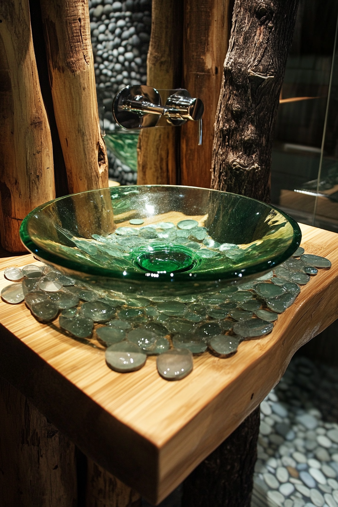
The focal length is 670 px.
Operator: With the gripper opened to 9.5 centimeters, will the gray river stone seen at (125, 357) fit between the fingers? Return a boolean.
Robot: true
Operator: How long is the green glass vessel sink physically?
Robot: around 45.8 centimeters
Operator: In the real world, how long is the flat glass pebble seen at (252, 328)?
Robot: around 5.4 centimeters
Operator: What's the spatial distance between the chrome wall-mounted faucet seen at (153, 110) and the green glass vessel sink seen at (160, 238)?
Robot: around 23.6 centimeters
